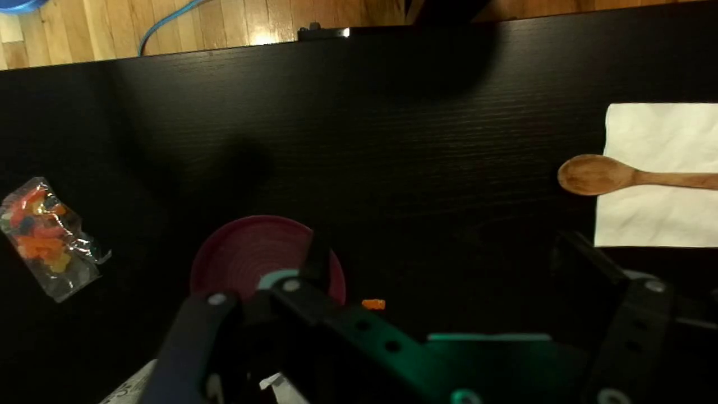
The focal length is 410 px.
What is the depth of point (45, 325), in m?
0.54
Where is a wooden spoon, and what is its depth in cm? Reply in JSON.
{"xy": [598, 175], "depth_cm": 46.5}
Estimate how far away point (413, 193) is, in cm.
48.6
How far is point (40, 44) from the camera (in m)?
1.46
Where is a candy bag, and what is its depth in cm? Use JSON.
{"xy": [44, 236], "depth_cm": 50.5}
